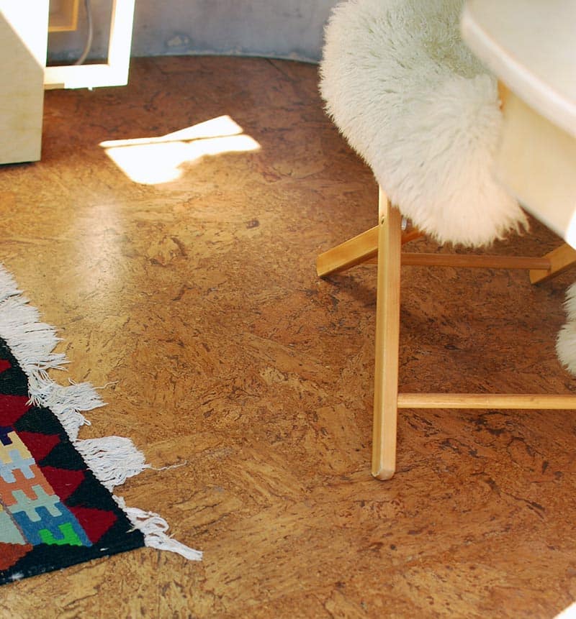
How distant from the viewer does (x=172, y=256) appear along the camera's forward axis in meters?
1.73

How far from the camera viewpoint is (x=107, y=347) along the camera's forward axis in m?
1.46

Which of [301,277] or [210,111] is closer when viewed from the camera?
[301,277]

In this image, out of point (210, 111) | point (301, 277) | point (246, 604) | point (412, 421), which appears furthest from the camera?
point (210, 111)

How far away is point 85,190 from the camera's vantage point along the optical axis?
1913mm

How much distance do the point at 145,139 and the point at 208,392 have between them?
1.02 meters

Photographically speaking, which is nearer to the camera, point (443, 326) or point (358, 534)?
point (358, 534)

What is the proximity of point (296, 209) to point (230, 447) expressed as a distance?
83 centimetres

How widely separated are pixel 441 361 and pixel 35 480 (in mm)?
795

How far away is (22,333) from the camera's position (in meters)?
1.47

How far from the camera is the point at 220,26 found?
8.75 feet

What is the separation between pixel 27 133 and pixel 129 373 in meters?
0.82

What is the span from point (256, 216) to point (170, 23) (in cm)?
106

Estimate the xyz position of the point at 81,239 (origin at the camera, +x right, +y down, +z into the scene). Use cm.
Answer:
(-46, -16, 174)

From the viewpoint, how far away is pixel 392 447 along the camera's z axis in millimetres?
1273

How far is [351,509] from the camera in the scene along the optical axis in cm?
122

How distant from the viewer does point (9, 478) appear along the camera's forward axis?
3.90ft

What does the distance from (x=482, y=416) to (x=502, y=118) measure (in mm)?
678

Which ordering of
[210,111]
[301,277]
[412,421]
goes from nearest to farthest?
[412,421] < [301,277] < [210,111]

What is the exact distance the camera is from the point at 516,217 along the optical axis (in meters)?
0.94

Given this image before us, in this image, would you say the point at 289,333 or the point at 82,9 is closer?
the point at 289,333

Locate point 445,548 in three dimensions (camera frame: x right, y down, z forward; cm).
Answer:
(24, 36, 117)

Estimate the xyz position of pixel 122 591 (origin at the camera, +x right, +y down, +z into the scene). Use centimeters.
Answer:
(-22, 38, 105)
